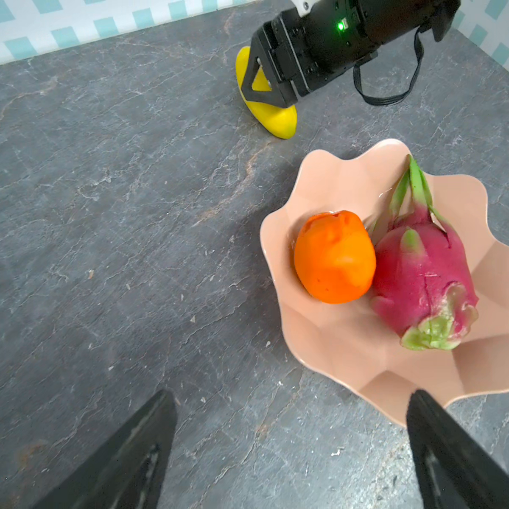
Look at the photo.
> Which of the magenta dragon fruit at (424,301) or the orange at (334,251) could be slid right, as the camera sees it, without getting any closer to the other?
the magenta dragon fruit
> If the orange at (334,251) and the magenta dragon fruit at (424,301) are sorted by x with reverse=True, which ends up last, the magenta dragon fruit at (424,301) or the orange at (334,251)?
the orange
